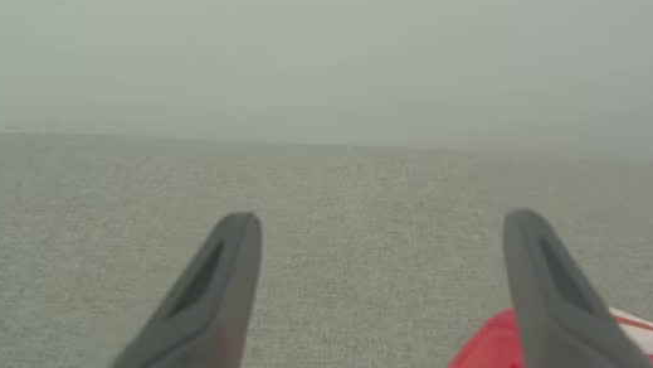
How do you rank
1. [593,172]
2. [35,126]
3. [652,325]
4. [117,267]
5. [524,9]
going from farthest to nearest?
[35,126] → [524,9] → [593,172] → [117,267] → [652,325]

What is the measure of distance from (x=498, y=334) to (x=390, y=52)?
1.280 feet

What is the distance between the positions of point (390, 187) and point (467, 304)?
117 mm

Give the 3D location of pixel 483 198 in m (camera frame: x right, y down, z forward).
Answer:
(0.096, 0.009, 0.370)

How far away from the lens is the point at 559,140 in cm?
63.1

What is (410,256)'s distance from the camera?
1.031 feet

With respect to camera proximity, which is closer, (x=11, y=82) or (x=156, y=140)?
(x=156, y=140)

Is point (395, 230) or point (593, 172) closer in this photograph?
point (395, 230)

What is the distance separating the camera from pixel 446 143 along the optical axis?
0.639 m

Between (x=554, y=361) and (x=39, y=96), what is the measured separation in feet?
2.123

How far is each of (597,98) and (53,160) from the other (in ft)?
1.621

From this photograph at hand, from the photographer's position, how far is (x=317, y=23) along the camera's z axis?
0.583 meters

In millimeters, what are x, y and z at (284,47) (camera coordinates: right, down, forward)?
(-38, -130, 596)

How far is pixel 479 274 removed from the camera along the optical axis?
0.988 feet

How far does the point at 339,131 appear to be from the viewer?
2.091 feet

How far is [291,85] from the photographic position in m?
0.616

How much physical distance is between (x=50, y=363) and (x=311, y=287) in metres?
0.110

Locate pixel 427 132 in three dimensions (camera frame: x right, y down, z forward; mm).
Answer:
(105, -53, 633)

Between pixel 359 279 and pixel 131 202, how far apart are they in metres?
0.143

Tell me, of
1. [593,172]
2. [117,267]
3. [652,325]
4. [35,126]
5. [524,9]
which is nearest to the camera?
[652,325]

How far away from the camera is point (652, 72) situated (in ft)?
1.926

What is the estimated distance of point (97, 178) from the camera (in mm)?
387

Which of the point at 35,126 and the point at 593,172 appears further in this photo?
the point at 35,126
